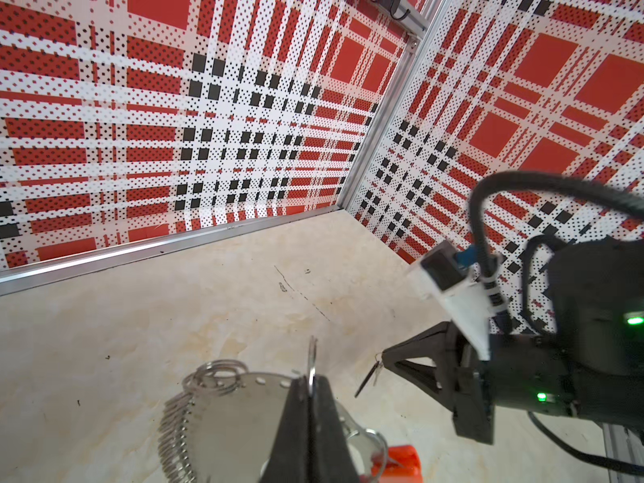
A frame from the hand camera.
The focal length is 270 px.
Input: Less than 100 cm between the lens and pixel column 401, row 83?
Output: yes
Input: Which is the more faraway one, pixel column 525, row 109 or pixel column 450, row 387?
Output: pixel column 525, row 109
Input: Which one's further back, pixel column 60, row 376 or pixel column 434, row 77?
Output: pixel column 434, row 77
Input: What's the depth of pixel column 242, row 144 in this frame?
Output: 51.8 cm
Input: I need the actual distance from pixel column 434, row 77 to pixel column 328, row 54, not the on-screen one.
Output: 30.0 cm
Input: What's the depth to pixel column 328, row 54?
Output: 51.7 cm
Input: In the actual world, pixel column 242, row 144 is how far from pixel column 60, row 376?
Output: 41.3 cm
